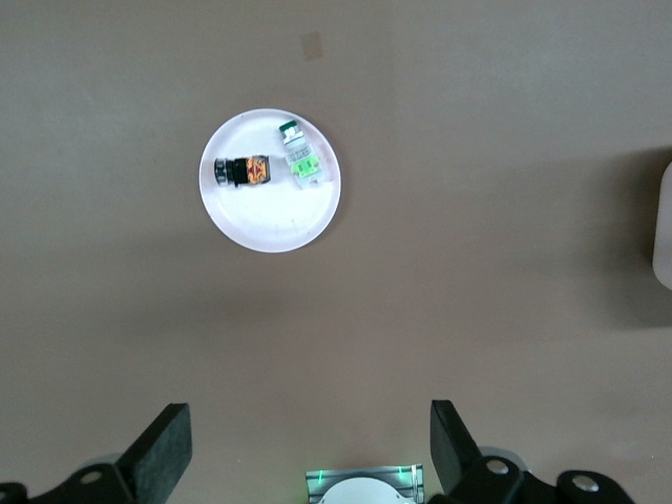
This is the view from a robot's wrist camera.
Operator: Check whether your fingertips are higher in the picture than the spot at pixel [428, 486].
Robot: yes
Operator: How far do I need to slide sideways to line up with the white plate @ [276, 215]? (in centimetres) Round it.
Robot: left: 8 cm
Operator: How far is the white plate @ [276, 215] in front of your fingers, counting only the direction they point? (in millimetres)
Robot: about 399 mm
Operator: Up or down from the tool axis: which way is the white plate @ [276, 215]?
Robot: up
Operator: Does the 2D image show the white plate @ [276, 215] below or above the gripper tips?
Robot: above
